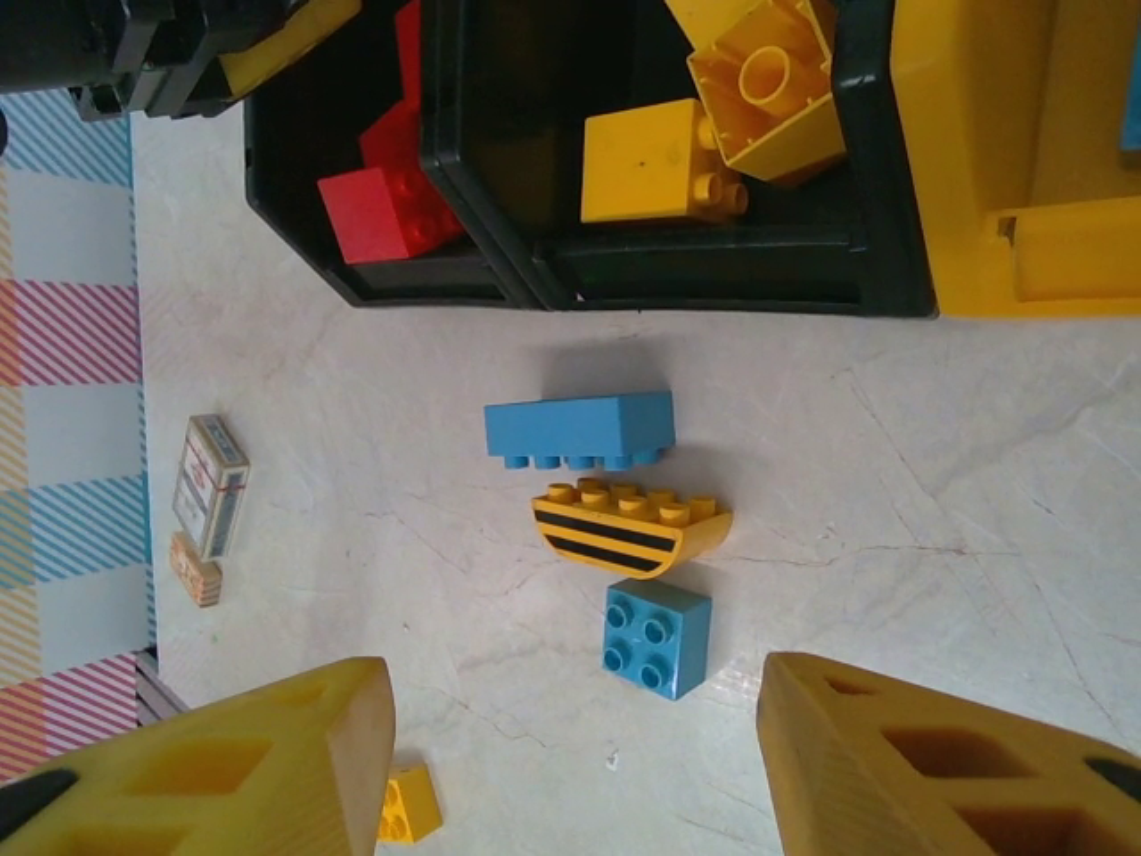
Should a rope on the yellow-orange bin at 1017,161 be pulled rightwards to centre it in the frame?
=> no
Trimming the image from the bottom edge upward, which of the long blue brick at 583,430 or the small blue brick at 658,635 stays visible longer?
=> the long blue brick
